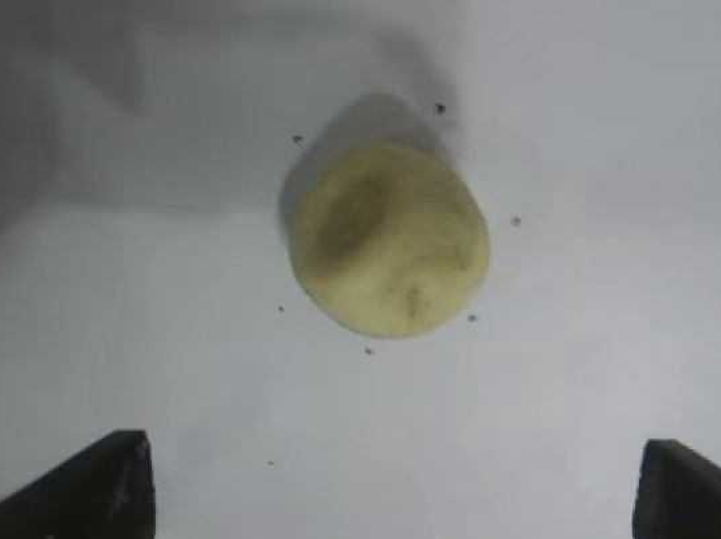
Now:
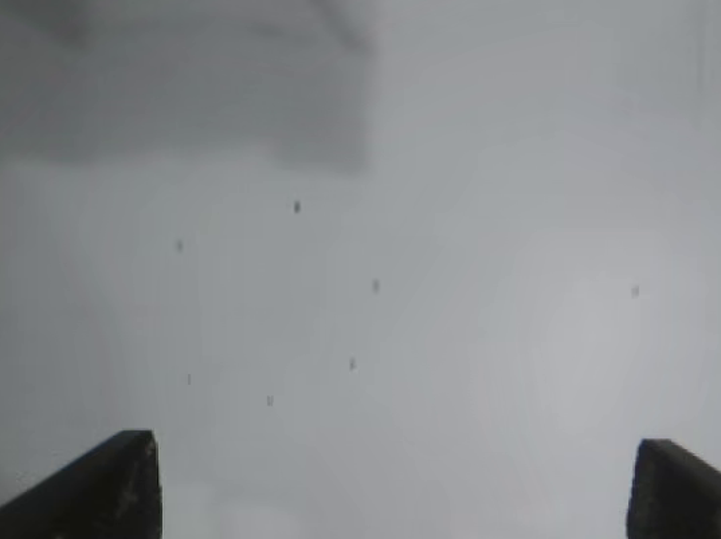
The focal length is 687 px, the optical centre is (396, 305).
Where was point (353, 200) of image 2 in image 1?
[532, 54]
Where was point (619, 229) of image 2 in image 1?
out of view
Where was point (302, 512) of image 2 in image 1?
[403, 431]
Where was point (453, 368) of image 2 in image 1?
[612, 280]
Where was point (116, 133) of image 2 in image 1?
out of view
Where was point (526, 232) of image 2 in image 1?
out of view
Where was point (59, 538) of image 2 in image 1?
on the gripper
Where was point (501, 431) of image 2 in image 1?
[655, 366]
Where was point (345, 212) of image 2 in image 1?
[520, 68]
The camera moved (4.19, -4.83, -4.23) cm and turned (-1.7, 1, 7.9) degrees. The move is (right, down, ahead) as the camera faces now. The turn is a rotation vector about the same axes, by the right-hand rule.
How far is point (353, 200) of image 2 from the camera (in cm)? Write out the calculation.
In image 1: (532, 54)
Lens distortion: small
Without the rotation = (532, 54) rotated by (1.7, -1, -7.9) degrees = (484, 16)
Disparity in y = 16 - 200 = -184 px
Pixels from centre = 16 - 305 = -289 px
Depth = (focal length * move down - pixels from centre * move ahead) / disparity = (687 * (-4.83) - (-289) * (-4.23)) / (-184) = (-3318.21 - 1222.47) / (-184) = -4540.68 / (-184) = 24.7 cm
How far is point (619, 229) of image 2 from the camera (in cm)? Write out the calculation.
In image 1: out of view, so can't triangulate
Depth ≈ 25.7 cm
